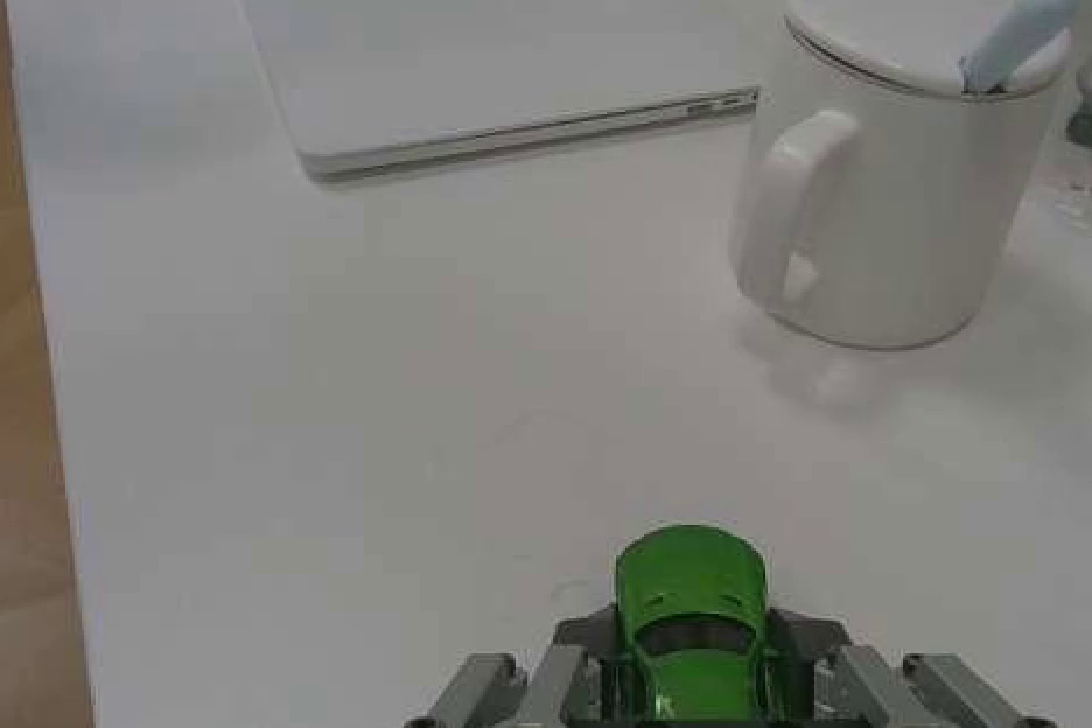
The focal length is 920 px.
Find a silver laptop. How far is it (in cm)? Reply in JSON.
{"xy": [446, 10], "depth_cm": 41.5}
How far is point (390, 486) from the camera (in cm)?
25.3
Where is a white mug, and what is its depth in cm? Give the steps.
Pixel: (887, 173)
Endpoints: (757, 115), (1023, 188)
Size in pixels = sqrt((1023 - 757)^2 + (188 - 115)^2) = 276 px
True size: about 8.3 cm
Distance from the camera = focal length * true size / size in pixels = 920 * 8.3 / 276 = 27.7 cm
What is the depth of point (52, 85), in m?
0.368
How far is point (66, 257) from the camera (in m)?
0.302
